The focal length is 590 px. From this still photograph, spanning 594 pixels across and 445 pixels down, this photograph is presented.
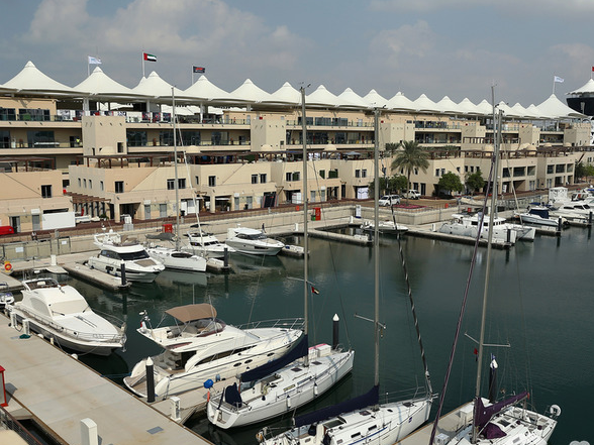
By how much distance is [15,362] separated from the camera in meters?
28.4

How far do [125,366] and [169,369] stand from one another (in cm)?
447

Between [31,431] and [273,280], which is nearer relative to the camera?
[31,431]

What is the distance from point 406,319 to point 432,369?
8.72 m

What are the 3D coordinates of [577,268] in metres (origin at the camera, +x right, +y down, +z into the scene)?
(26.19, 4.34, 53.74)

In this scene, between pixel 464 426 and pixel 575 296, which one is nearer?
pixel 464 426

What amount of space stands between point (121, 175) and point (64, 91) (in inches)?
908

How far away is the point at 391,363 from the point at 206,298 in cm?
1849

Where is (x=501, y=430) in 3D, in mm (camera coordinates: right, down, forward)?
(7555, 7695, 21321)

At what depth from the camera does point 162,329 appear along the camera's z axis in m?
31.0

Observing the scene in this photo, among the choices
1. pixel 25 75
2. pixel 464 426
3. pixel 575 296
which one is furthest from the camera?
pixel 25 75

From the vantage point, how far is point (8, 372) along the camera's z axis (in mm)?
27322

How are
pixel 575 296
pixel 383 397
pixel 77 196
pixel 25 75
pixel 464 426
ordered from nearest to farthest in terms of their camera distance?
pixel 464 426, pixel 383 397, pixel 575 296, pixel 77 196, pixel 25 75

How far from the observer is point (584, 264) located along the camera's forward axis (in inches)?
2181

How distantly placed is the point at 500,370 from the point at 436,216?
46.7 meters

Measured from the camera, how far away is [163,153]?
264ft

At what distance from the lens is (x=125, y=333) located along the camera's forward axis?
35.7m

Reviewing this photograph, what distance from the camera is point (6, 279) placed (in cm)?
4626

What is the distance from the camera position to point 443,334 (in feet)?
117

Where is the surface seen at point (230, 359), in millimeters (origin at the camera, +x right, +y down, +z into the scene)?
(-3237, 6770, 29405)

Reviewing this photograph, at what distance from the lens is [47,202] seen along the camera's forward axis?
5879cm

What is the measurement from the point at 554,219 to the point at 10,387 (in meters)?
66.6
